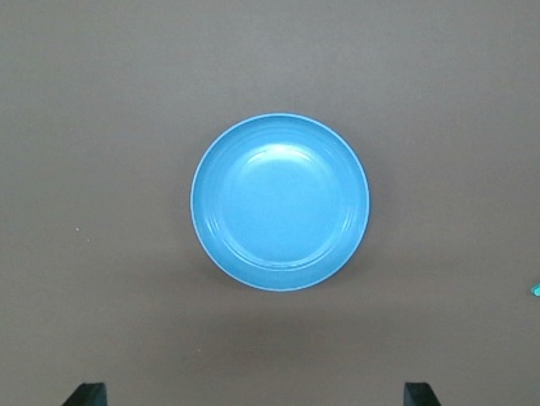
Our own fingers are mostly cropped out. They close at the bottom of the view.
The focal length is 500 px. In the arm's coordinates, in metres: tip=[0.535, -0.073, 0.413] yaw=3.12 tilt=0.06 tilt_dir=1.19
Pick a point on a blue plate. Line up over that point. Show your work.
Blue plate: pixel (280, 186)
Where the gripper would land: (288, 206)
Offset right in the picture ≈ -0.009 m
Offset up in the picture ≈ 0.024 m
Picture right, in the arm's axes = (cos(yaw), sin(yaw)) = (cos(3.12), sin(3.12)) = (-1.000, 0.022)
Picture up, in the arm's axes = (-sin(yaw), cos(yaw)) = (-0.022, -1.000)
Move = offset right * picture right + offset up * picture up = -0.009 * (-1.000, 0.022) + 0.024 * (-0.022, -1.000) = (0.008, -0.024) m
Target = tip + move = (0.535, -0.073) + (0.008, -0.024) = (0.543, -0.097) m
Length of the move = sqrt(0.008^2 + (-0.024)^2) = 0.025 m
Lined up before the move (within 0.02 m)? 0.025 >= 0.02, so no
